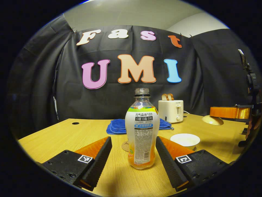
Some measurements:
**Question:** If I'm looking through this camera, how far away is the surface at (197, 120)? (Unit: millimeters)
**Answer:** 459 mm

**Question:** How far away from the viewer does the teacup located at (185, 140) sit? (Unit: millimeters)
**Answer:** 174 mm

**Question:** The wooden table located at (69, 134) is how far from the camera? (Unit: millimeters)
**Answer:** 315 mm

**Question:** Quick one: depth of the surface at (73, 120)? (Unit: millimeters)
**Answer:** 553 mm

